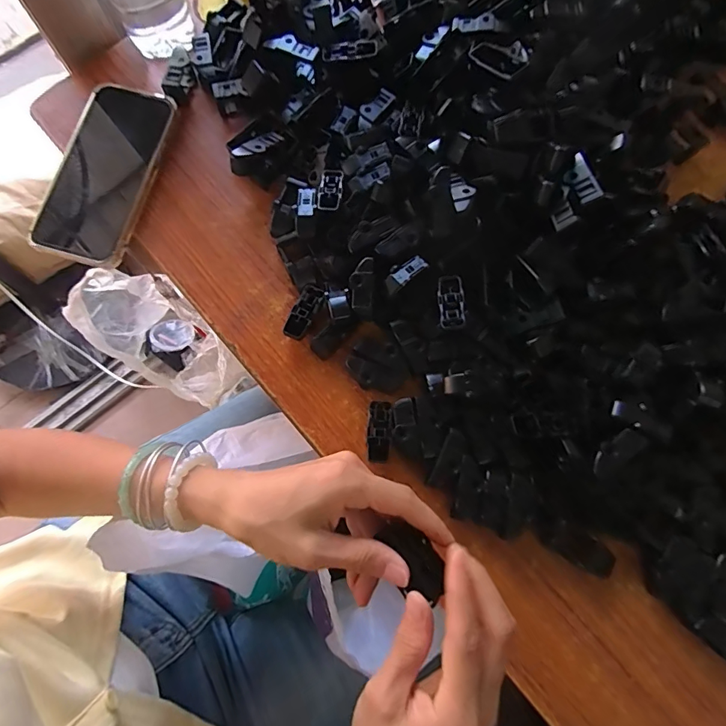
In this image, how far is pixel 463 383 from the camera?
32.6cm

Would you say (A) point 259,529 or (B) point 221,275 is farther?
(B) point 221,275

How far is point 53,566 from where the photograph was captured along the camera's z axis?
367 mm

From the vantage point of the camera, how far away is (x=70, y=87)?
16.28 inches

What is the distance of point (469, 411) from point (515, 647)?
16.9 cm

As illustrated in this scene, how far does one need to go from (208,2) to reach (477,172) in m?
0.338

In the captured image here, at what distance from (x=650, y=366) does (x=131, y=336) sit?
2.744 feet

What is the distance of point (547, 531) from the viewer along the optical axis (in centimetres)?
31.4

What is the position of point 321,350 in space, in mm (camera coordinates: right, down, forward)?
(-34, -10, 352)

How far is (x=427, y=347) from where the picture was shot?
1.127ft

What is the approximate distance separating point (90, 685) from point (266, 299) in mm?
299

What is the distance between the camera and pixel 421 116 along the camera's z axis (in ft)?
1.271

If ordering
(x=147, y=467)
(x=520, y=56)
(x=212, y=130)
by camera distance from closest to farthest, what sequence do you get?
(x=147, y=467)
(x=520, y=56)
(x=212, y=130)

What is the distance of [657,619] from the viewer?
308 millimetres

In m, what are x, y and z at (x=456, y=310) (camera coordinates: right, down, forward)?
(0.070, -0.039, 0.334)

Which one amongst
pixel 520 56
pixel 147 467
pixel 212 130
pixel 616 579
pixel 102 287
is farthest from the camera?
pixel 102 287

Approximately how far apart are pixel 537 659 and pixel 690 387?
0.727 ft

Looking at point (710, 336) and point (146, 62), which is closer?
point (710, 336)

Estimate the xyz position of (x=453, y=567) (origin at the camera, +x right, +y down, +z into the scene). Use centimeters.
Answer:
(4.7, 10.7, 22.6)

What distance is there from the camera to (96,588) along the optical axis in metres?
0.354

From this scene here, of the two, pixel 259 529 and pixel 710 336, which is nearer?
pixel 259 529

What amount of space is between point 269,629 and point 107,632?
170 millimetres

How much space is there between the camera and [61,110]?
40.3cm
